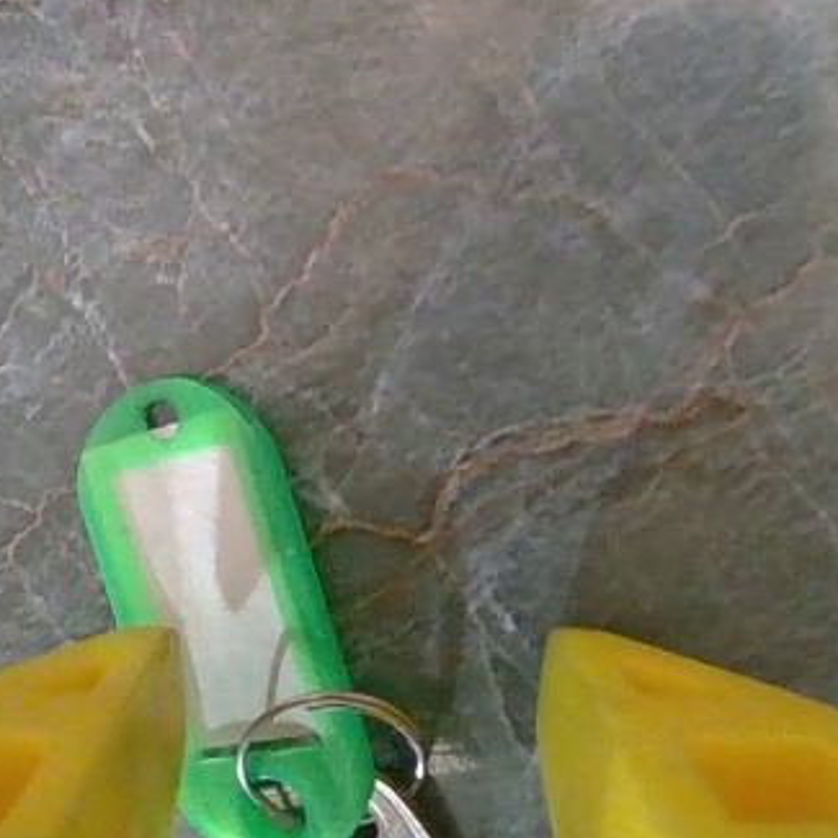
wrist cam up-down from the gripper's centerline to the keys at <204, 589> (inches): 0.2 up
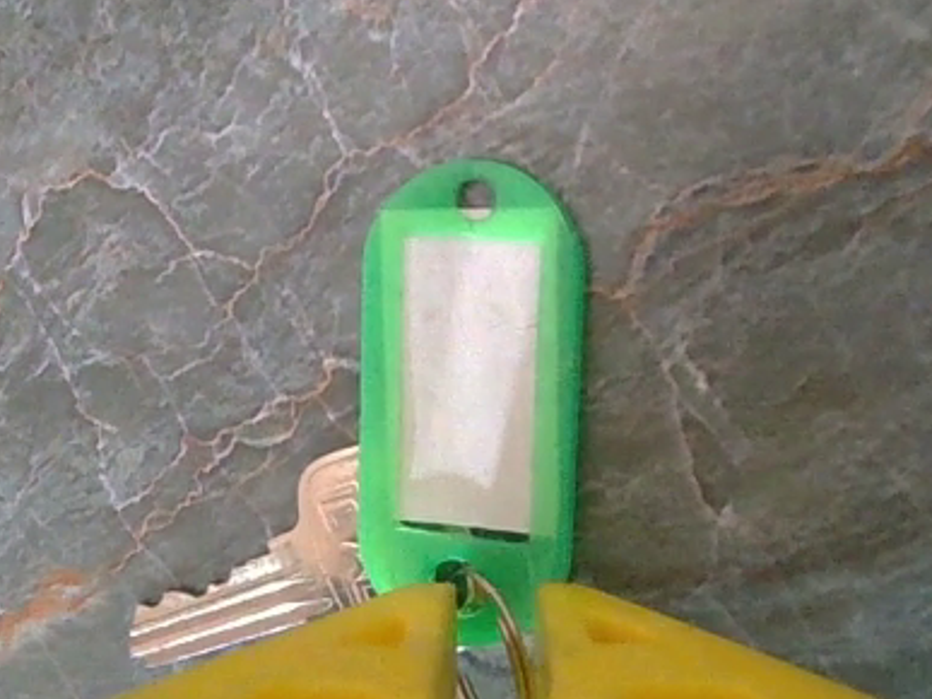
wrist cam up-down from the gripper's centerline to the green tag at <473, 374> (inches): 0.9 up
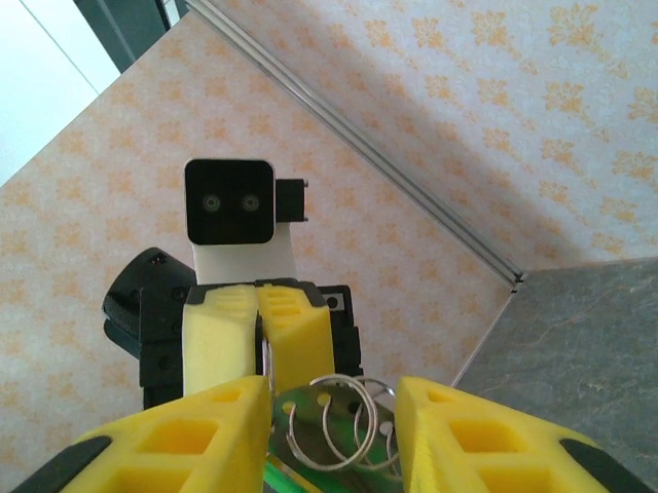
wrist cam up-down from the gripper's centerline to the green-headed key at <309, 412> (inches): 0.4 down
